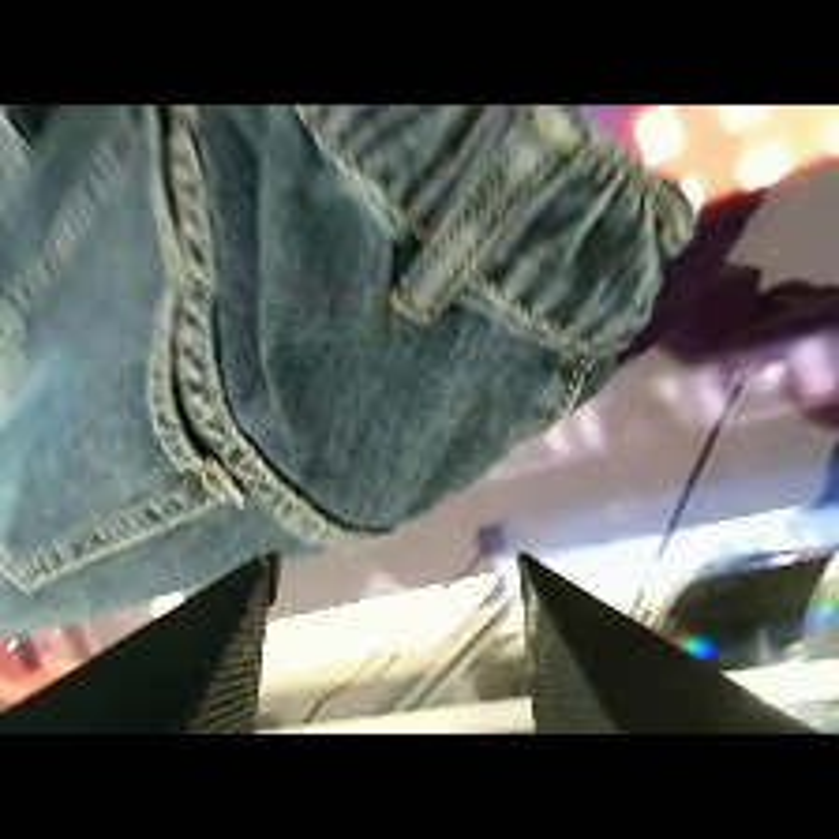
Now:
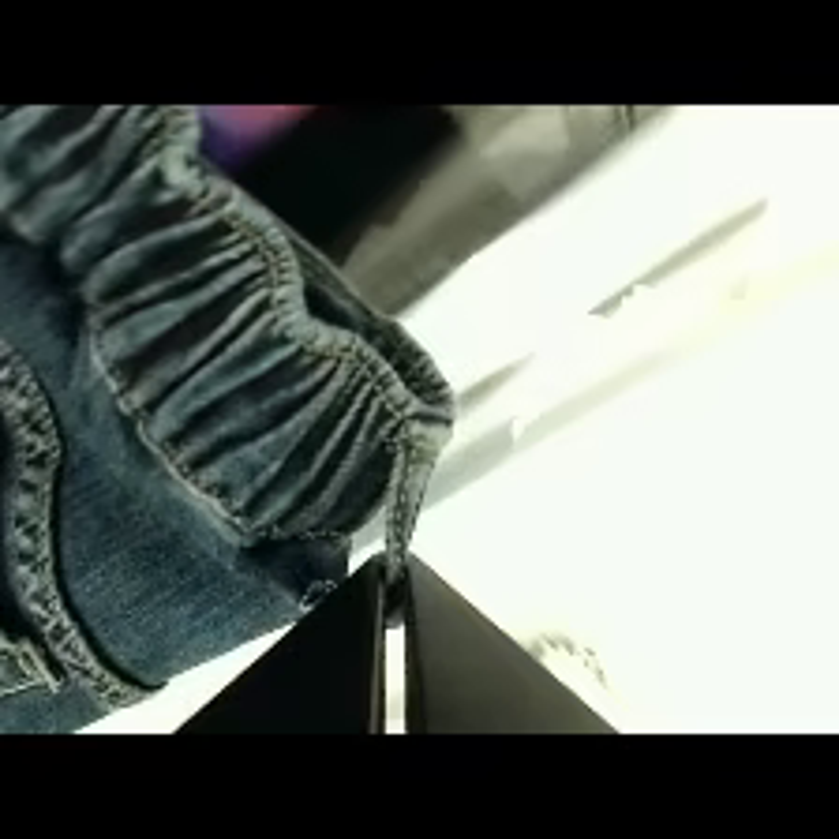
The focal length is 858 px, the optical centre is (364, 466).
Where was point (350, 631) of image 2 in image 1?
on the gripper
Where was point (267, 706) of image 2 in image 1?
on the gripper
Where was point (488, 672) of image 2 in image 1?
on the gripper
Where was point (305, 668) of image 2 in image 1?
on the gripper
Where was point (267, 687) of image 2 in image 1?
on the gripper
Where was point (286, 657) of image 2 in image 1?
on the gripper
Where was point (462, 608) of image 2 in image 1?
on the gripper
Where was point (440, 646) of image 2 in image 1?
on the gripper
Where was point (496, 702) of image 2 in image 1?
on the gripper
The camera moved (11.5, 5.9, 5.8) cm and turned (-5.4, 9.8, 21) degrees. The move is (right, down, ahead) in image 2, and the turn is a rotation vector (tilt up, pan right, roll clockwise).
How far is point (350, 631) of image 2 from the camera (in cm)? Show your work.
In image 1: it moves with the camera, so can't triangulate
Depth ≈ 12.7 cm
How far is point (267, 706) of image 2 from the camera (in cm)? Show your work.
In image 1: it moves with the camera, so can't triangulate
Depth ≈ 10.5 cm
